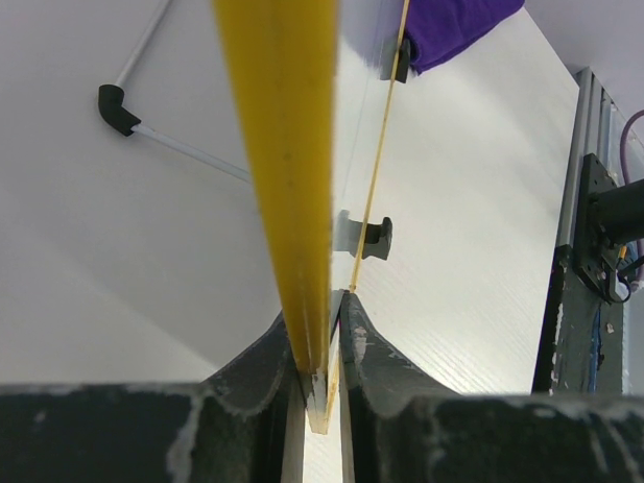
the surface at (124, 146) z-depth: 9 in
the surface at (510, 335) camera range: 14 in
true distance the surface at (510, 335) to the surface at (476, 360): 2 in
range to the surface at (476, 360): 13 in
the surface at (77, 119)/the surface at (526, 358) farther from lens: the surface at (526, 358)
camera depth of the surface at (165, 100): 9 in
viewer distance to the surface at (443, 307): 13 in
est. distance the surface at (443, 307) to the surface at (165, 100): 9 in
